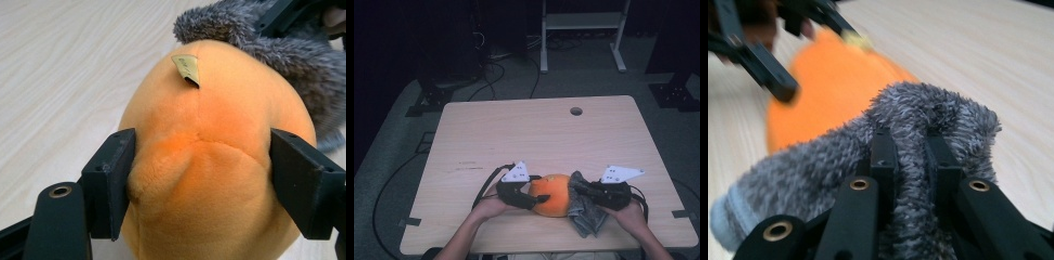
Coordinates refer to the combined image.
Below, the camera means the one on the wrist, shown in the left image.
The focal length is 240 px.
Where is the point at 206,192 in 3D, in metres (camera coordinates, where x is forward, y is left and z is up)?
(0.076, -0.011, -0.020)

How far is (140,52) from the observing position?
302 millimetres

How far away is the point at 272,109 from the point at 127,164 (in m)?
0.058

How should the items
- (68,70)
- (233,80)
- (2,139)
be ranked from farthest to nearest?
(68,70), (2,139), (233,80)

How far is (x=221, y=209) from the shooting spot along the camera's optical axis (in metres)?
0.076

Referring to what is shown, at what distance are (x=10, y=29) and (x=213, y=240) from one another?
0.389 metres

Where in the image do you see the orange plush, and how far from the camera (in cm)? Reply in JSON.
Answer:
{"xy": [216, 146], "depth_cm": 7.7}

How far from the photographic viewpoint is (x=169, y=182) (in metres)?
0.077

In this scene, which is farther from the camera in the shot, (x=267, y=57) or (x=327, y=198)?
(x=267, y=57)

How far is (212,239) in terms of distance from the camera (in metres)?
0.077

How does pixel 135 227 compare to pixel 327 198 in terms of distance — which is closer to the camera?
pixel 327 198

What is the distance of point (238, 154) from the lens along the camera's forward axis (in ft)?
0.255

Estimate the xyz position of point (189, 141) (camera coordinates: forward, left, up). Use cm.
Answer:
(7.8, -0.6, -0.4)

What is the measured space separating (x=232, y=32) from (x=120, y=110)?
13.6cm

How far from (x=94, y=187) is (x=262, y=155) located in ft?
0.184

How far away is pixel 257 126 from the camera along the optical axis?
8.1cm

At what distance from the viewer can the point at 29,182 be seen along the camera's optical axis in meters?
0.184

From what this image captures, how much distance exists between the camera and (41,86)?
256 millimetres
